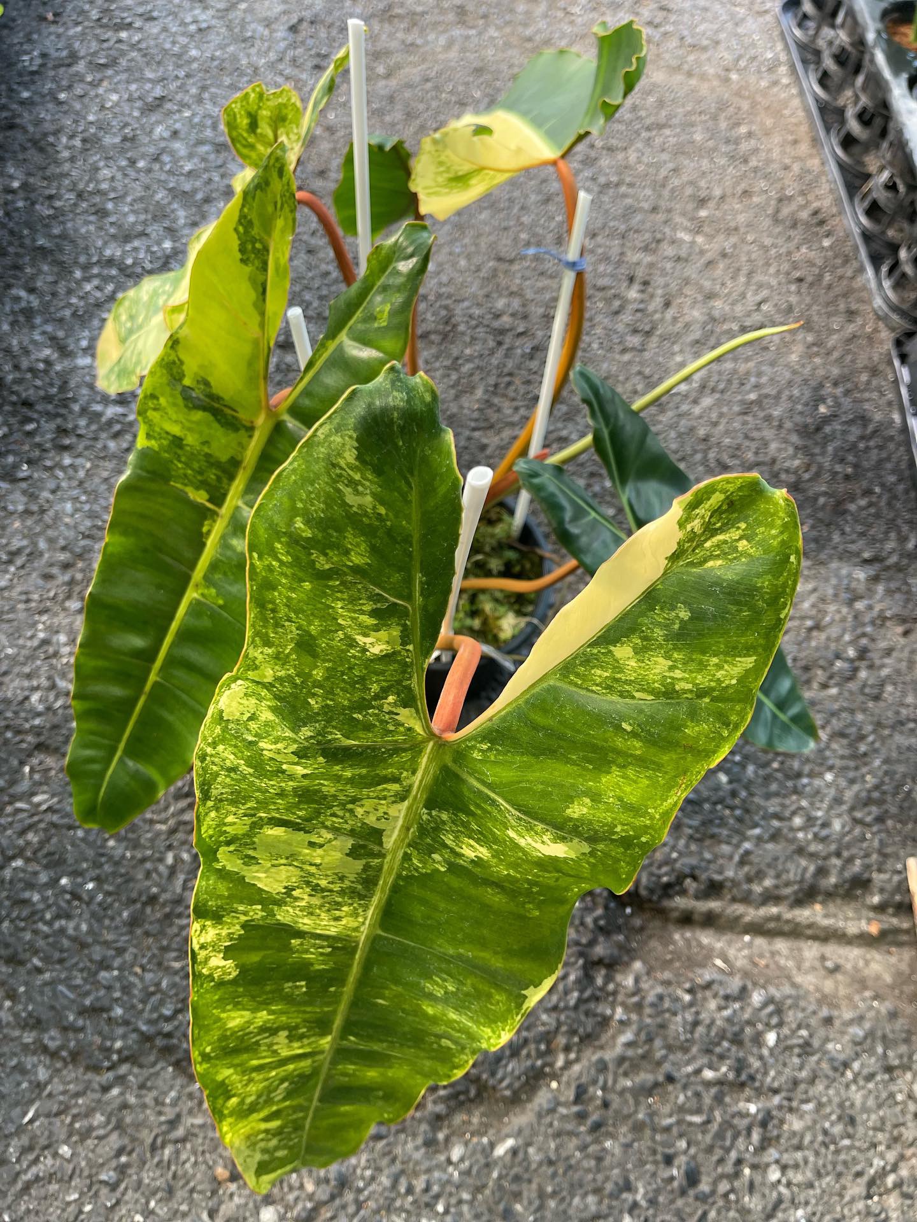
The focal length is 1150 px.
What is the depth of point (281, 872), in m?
0.564
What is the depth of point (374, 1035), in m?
0.596
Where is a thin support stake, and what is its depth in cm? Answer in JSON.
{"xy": [554, 350], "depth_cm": 85.9}
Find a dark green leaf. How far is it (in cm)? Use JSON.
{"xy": [646, 505], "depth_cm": 82.5}
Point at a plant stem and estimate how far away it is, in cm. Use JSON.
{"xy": [568, 336], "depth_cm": 88.9}
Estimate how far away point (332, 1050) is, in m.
0.597
